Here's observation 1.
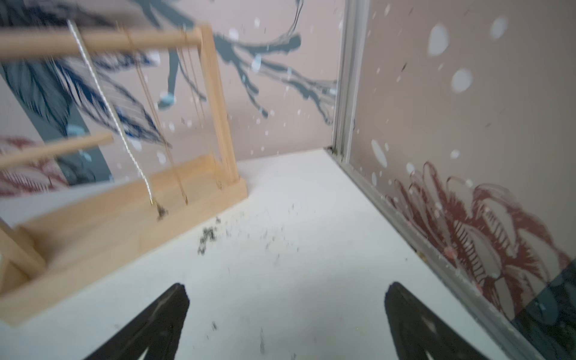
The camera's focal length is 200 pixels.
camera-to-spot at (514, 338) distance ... 23.0 cm
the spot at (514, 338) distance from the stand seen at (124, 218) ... 56.6 cm
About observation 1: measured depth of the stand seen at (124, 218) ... 35.1 cm
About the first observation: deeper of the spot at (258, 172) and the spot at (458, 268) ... the spot at (258, 172)
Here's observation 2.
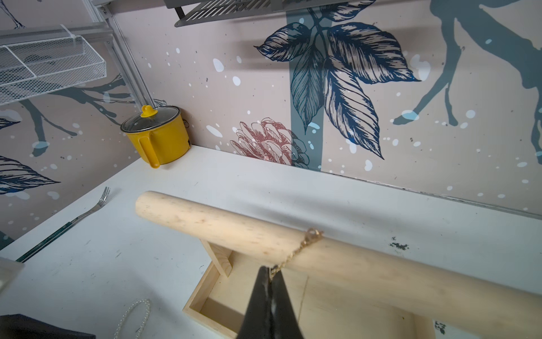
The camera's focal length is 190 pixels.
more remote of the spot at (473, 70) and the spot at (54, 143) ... the spot at (54, 143)
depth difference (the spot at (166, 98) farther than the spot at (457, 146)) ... 29.2 cm
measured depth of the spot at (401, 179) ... 44.7 cm
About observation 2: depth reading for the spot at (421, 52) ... 32.0 cm
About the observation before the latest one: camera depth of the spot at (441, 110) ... 27.1 cm
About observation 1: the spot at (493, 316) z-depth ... 25.1 cm
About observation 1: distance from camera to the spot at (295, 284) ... 24.8 cm
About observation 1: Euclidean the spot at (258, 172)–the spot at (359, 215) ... 23.2 cm
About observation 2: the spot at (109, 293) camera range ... 32.7 cm
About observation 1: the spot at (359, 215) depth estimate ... 33.9 cm
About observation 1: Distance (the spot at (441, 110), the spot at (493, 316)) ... 25.1 cm
